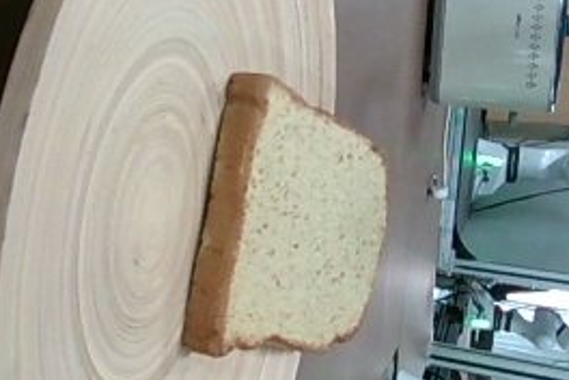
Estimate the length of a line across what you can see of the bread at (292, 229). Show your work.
True size ≈ 10.6 cm
Edge pixels: (272, 344), (315, 108)
Size in pixels = sqrt((315 - 272)^2 + (344 - 108)^2) = 240 px
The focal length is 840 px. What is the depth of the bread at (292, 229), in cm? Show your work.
Distance from the camera = focal length * true size / size in pixels = 840 * 10.6 / 240 = 37.1 cm
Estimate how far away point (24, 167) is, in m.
0.165
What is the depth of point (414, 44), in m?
1.078
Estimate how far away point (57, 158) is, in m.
0.220
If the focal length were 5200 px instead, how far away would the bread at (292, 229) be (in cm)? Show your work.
Distance from the camera = focal length * true size / size in pixels = 5200 * 10.6 / 240 = 229.7 cm
